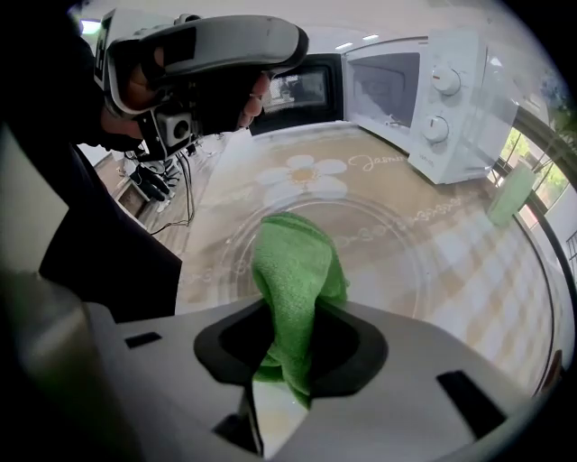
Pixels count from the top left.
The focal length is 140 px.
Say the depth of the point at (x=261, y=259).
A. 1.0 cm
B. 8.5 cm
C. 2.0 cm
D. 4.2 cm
B.
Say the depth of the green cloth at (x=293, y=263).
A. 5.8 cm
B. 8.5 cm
B.
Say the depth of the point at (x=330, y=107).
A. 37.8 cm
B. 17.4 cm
A.
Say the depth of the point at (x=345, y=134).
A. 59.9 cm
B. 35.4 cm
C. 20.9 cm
B.
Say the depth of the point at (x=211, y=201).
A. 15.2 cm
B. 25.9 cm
B.
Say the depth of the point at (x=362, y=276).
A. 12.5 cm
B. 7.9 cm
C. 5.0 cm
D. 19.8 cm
A.
